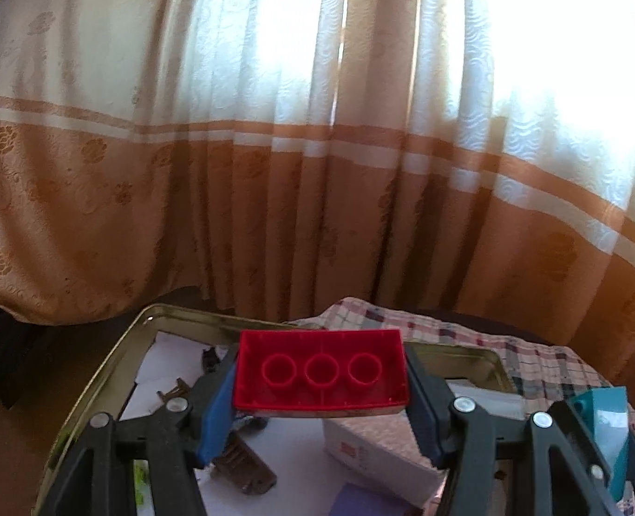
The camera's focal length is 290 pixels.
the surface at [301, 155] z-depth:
57.7 cm
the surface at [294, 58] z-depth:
50.8 cm
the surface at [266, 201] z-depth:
67.3 cm
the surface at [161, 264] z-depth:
99.4 cm
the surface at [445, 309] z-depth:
45.8 cm
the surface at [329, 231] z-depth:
57.5 cm
